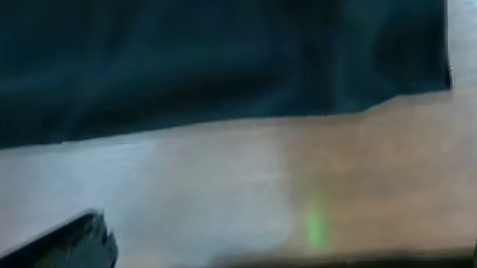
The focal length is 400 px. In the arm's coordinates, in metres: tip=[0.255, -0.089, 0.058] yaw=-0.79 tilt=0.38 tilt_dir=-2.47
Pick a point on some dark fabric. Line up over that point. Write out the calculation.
Dark fabric: at (141, 0)
Where the gripper would land: (304, 48)
Offset right in the picture ≈ -0.054 m
Offset up in the picture ≈ 0.020 m
Picture right, in the arm's axes = (cos(yaw), sin(yaw)) = (cos(-0.79), sin(-0.79)) = (0.704, -0.710)
Picture up, in the arm's axes = (-sin(yaw), cos(yaw)) = (0.710, 0.704)
Move = offset right × picture right + offset up × picture up = -0.054 × (0.704, -0.710) + 0.020 × (0.710, 0.704) = (-0.024, 0.052) m
Target = tip + move = (0.255, -0.089) + (-0.024, 0.052) = (0.231, -0.037) m
Distance to move = √((-0.024)² + 0.052²) = 0.057 m
Lined up before moving (within 0.02 m)? 0.057 ≥ 0.02, so no
